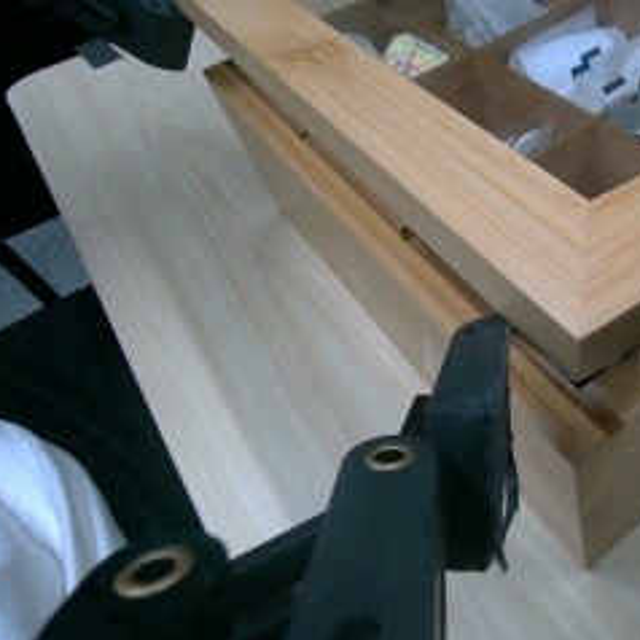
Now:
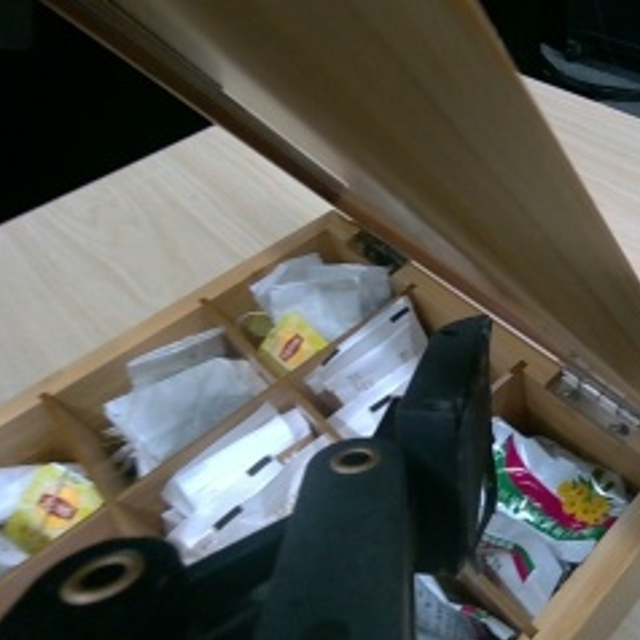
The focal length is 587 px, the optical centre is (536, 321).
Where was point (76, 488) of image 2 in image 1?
[426, 55]
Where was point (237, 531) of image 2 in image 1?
[589, 81]
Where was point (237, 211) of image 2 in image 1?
out of view
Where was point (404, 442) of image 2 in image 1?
on the gripper
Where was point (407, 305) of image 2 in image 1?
out of view
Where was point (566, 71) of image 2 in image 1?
out of view
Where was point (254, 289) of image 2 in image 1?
out of view
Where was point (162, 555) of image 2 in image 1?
on the gripper
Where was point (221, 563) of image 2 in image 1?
on the gripper
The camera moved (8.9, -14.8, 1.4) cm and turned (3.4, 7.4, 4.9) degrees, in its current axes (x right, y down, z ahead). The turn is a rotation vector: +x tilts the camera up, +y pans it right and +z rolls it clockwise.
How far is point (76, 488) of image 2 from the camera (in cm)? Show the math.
Match in image 1: (426, 55)
Lens distortion: small
With the camera's turn undone = (426, 55) rotated by (-3.4, -7.4, -4.9) degrees = (328, 101)
Disparity in y = 101 − 488 = -387 px
Pixels from centre = 101 − 321 = -220 px
Depth = (focal length × move down − pixels from centre × move ahead) ÷ disparity = (587 × (-14.8) − (-220) × 1.4) ÷ (-387) = (-8687.6 − (-308)) ÷ (-387) = -8379.6 ÷ (-387) = 21.7 cm
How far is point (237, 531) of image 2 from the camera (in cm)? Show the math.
Match in image 1: (589, 81)
Lens distortion: small
With the camera's turn undone = (589, 81) rotated by (-3.4, -7.4, -4.9) degrees = (494, 121)
Disparity in y = 121 − 531 = -410 px
Pixels from centre = 121 − 321 = -200 px
Depth = (focal length × move down − pixels from centre × move ahead) ÷ disparity = (587 × (-14.8) − (-200) × 1.4) ÷ (-410) = (-8687.6 − (-280)) ÷ (-410) = -8407.6 ÷ (-410) = 20.5 cm
